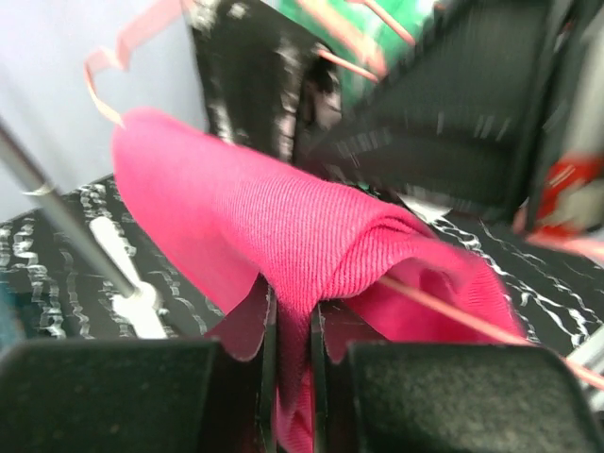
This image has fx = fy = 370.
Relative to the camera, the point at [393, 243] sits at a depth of 103 mm.
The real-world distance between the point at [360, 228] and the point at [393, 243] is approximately 12 mm.
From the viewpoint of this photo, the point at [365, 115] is 131 mm away.
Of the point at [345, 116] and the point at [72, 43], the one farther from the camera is the point at [72, 43].
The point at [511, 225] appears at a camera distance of 102 mm.
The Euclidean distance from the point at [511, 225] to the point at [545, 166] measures 19 mm.
